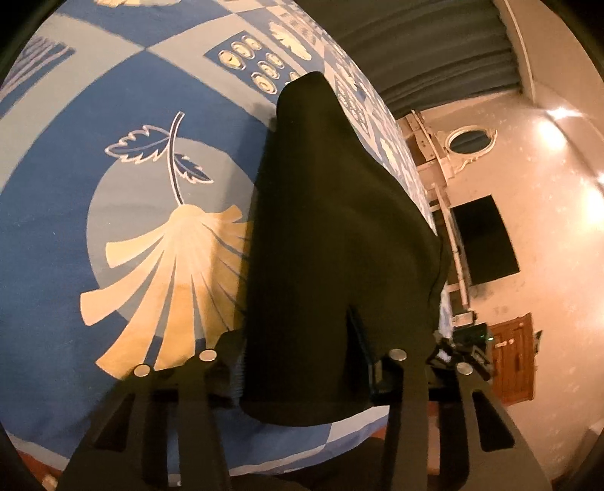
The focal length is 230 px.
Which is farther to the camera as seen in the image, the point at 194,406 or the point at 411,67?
the point at 411,67

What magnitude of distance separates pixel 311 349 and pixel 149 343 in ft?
0.230

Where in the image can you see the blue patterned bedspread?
(113, 113)

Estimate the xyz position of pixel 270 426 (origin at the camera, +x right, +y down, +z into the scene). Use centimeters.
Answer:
(-1.8, 10.0, 10.6)

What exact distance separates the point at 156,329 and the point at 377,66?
3198 mm

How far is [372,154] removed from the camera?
454 mm

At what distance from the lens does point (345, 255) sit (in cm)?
12.7

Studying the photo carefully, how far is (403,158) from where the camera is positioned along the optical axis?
89.7 centimetres

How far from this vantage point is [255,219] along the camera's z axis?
141 millimetres

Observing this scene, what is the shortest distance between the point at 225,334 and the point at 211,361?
0.021 metres

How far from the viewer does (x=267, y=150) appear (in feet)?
0.567

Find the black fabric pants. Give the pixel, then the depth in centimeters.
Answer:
(339, 245), 12.6 centimeters

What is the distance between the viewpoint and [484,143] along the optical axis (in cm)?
202.9

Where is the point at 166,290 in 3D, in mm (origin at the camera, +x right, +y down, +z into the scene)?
(-60, 17, 89)

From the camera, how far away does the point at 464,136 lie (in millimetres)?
2266

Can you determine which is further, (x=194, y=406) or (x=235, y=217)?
(x=235, y=217)

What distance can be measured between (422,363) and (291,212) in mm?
95

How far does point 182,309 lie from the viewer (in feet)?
0.304

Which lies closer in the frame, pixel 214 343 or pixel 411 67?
pixel 214 343
